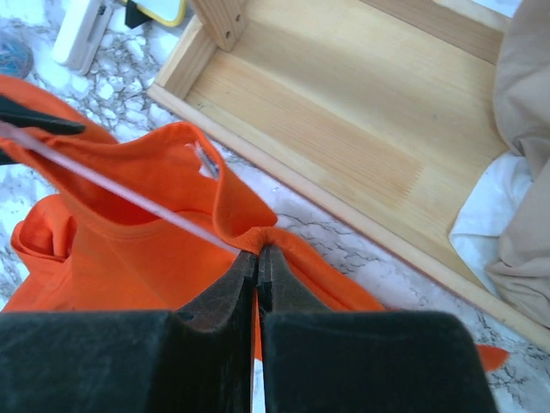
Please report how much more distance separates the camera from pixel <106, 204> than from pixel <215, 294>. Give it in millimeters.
around 90 mm
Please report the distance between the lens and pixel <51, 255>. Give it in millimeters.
around 399 mm
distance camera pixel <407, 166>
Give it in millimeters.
around 356 mm
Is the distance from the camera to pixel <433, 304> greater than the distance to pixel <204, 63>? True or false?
false
